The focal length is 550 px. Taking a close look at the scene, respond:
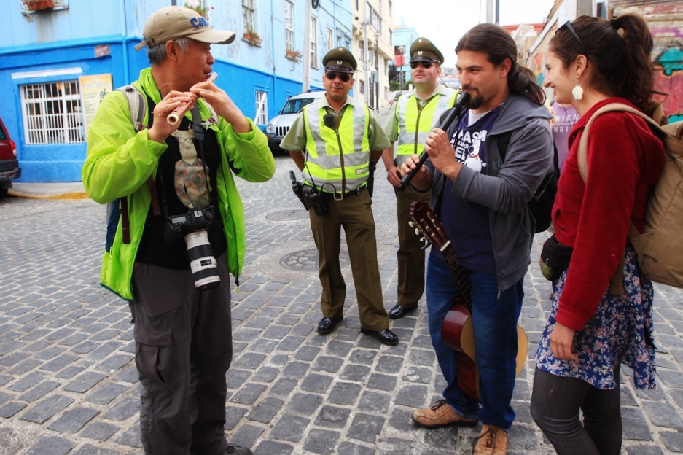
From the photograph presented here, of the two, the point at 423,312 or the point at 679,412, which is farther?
the point at 423,312

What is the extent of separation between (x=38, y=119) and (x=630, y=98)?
16792 millimetres

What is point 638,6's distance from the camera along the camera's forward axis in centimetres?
1143

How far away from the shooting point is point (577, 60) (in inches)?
72.3

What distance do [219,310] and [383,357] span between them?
1.66m

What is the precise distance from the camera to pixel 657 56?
1092cm

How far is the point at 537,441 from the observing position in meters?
2.77

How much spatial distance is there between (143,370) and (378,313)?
2183 millimetres

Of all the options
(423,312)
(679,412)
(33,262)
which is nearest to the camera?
(679,412)

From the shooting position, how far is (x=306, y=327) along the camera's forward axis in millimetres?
4331

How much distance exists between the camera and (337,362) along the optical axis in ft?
12.2

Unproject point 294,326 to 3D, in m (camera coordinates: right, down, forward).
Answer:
(-0.37, 0.78, 4.35)

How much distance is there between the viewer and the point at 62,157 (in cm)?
1510

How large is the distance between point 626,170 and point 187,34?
1.61 meters

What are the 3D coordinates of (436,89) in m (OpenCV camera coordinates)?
(0.77, -1.11, 4.51)

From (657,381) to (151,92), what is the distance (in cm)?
328

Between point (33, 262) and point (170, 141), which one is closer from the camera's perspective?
point (170, 141)

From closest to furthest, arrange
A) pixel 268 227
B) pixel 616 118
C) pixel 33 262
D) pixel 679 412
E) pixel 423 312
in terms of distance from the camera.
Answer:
pixel 616 118 < pixel 679 412 < pixel 423 312 < pixel 33 262 < pixel 268 227

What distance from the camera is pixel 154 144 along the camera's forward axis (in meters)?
1.96

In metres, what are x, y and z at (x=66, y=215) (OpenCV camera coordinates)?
(-5.11, -0.22, 10.23)

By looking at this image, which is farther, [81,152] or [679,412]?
[81,152]

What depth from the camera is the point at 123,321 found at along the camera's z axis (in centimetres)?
449

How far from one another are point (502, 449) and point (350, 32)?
34.7 meters
